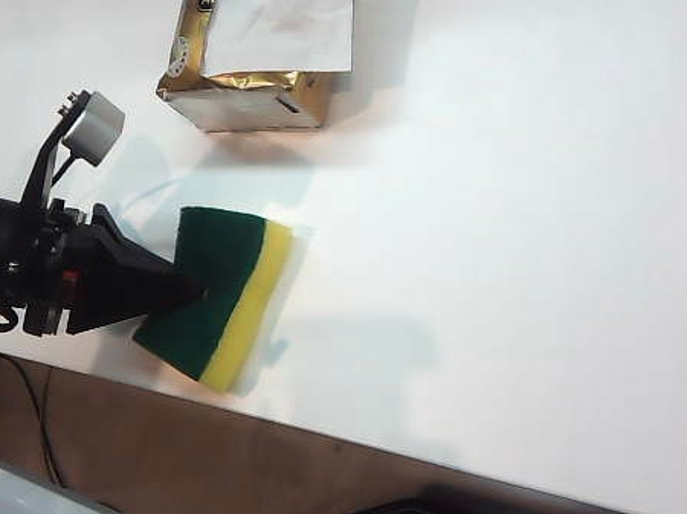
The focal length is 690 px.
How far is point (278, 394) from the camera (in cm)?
39.5
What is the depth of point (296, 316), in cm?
40.0
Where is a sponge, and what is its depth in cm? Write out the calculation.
Location: (222, 298)
Edge pixels: (182, 373), (244, 214)
Apparent size = √((244 − 182)² + (373 − 214)²) = 171 px
True size ≈ 10.2 cm
Distance from the camera = focal length × true size ÷ apparent size = 690 × 10.2 ÷ 171 = 41.2 cm
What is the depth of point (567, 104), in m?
0.338
